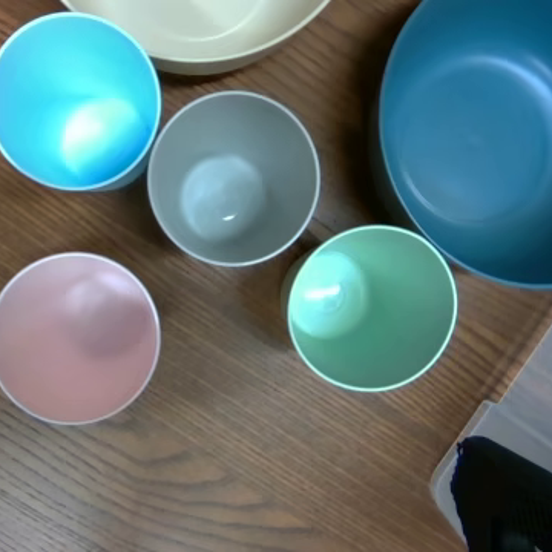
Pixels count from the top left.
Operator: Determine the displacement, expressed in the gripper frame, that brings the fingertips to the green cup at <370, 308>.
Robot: Go 9.4 centimeters right, 7.8 centimeters down and 19.4 centimeters forward.
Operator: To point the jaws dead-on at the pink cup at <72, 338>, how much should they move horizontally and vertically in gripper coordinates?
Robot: In the gripper's frame, pointing the fingers straight at the pink cup at <72, 338> calls for a shift of 8.4 centimeters left and 8.8 centimeters down.
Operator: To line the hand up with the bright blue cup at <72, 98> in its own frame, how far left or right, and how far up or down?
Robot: It's 8.2 centimeters left and 3.9 centimeters up.
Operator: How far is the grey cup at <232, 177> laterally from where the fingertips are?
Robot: Estimate: 1.0 centimeters right.
